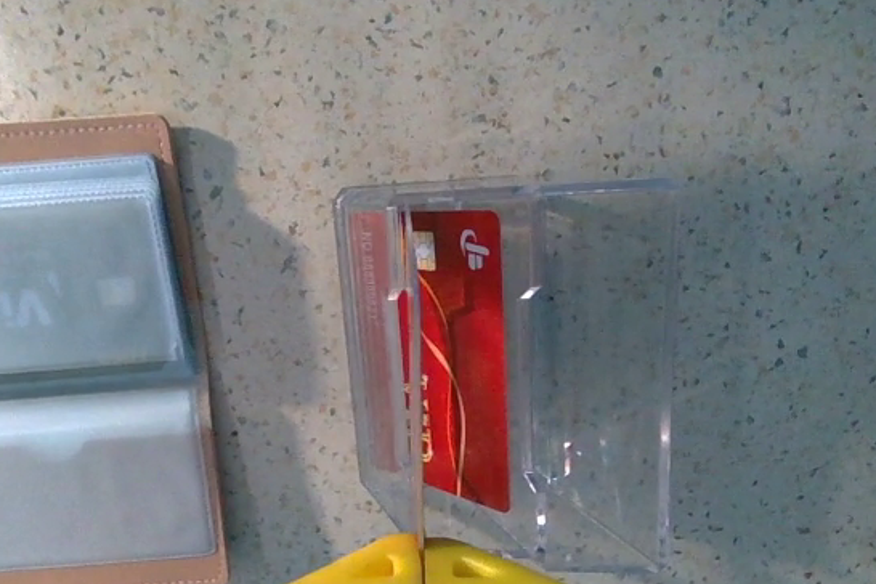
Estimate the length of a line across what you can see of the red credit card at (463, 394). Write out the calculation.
True size: about 8.4 cm
Opposite edges: (455, 212), (468, 499)
Apparent size = sqrt((468 - 455)^2 + (499 - 212)^2) = 287 px
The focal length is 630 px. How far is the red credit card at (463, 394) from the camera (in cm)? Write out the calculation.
Depth = focal length * true size / apparent size = 630 * 8.4 / 287 = 18.4 cm
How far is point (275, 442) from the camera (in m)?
0.221
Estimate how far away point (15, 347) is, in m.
0.195
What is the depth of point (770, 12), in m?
0.191
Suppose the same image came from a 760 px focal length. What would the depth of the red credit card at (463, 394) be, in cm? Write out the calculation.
Depth = focal length * true size / apparent size = 760 * 8.4 / 287 = 22.2 cm
